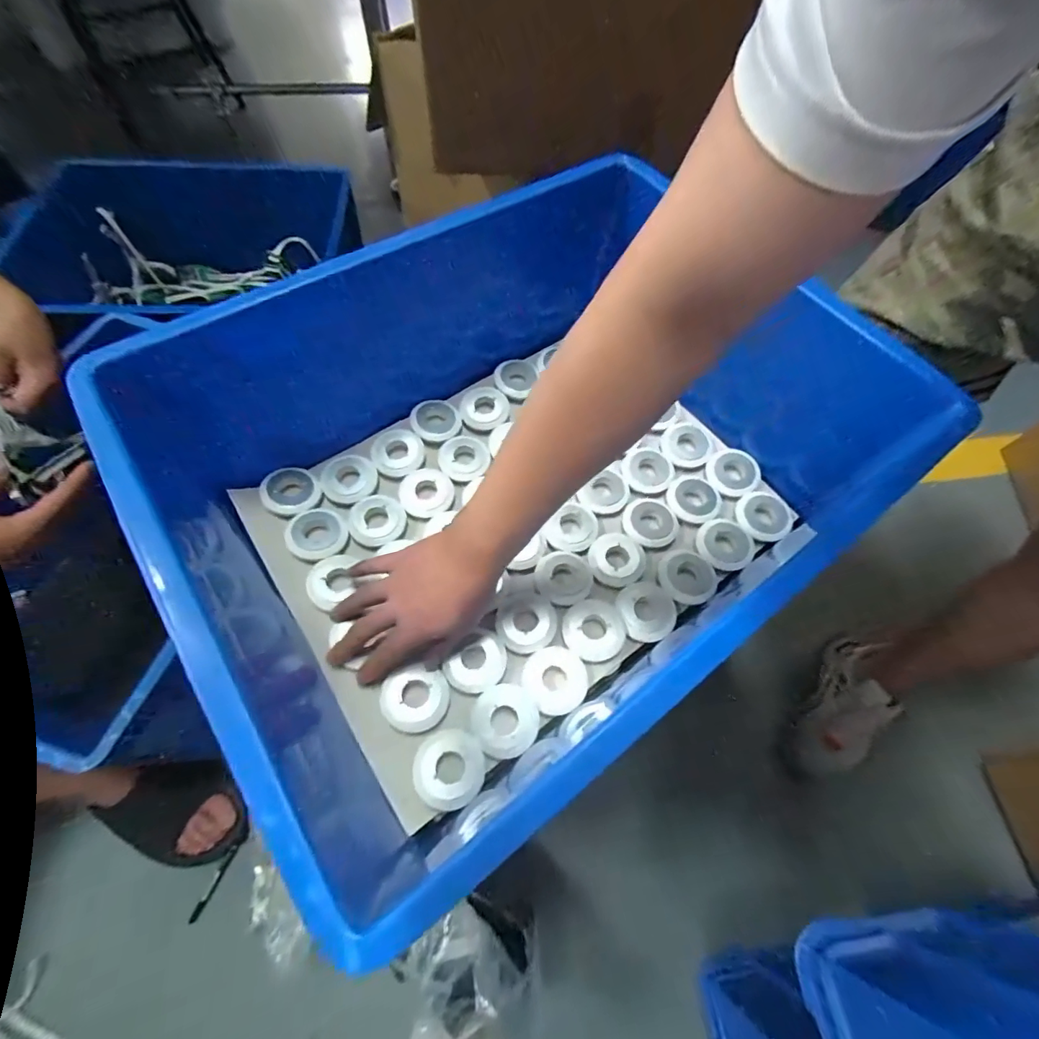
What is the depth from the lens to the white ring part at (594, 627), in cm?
44.2
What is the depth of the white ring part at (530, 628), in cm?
44.9
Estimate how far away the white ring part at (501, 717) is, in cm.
40.5
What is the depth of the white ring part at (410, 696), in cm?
40.4
